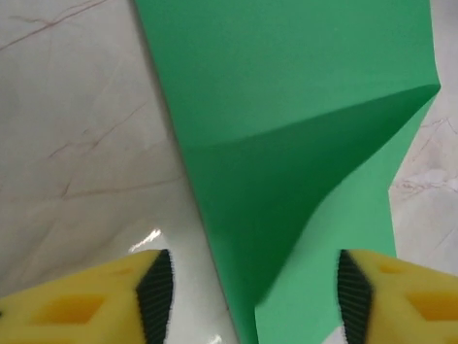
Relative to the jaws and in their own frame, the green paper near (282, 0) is 10 mm right, 54 mm up and 62 mm forward.
